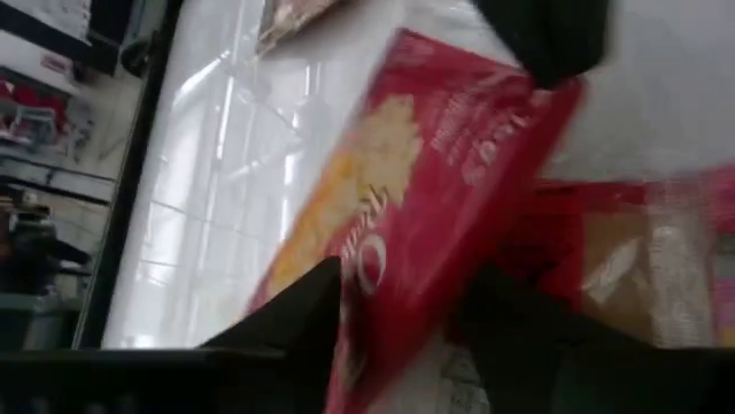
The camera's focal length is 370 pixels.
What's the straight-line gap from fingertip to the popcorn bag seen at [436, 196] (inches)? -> I'd put it at 1.3 in.
